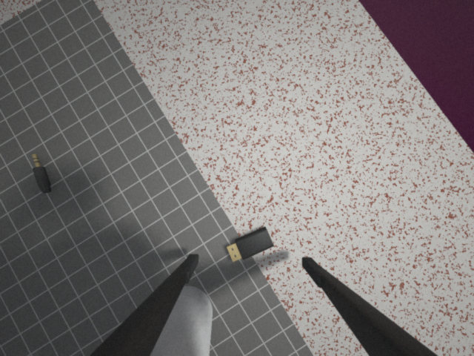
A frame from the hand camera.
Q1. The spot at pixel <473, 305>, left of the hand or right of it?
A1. Should be right.

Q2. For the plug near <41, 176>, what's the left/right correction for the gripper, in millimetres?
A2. Should be 191 mm to the left.

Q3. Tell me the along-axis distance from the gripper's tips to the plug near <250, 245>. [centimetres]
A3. 1.4 cm.

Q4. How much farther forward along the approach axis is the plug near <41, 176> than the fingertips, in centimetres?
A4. The plug near <41, 176> is 1.6 cm ahead.

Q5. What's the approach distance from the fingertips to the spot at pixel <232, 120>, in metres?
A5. It's 0.025 m.

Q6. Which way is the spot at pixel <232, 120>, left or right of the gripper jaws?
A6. The answer is left.

